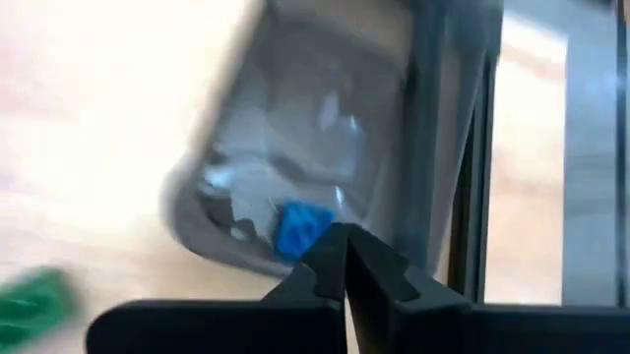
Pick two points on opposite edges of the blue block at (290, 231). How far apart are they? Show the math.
True size ≈ 4.0 cm
Edges: (275, 247), (316, 206)
Apparent size = √((316 - 275)² + (247 - 206)²) = 58 px
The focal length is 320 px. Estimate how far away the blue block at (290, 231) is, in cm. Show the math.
Depth = focal length × true size / apparent size = 320 × 4.0 / 58 = 22.1 cm
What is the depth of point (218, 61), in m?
0.23
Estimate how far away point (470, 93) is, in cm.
26.4
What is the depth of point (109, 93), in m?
0.21
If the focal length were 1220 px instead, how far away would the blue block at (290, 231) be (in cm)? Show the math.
Depth = focal length × true size / apparent size = 1220 × 4.0 / 58 = 84.1 cm
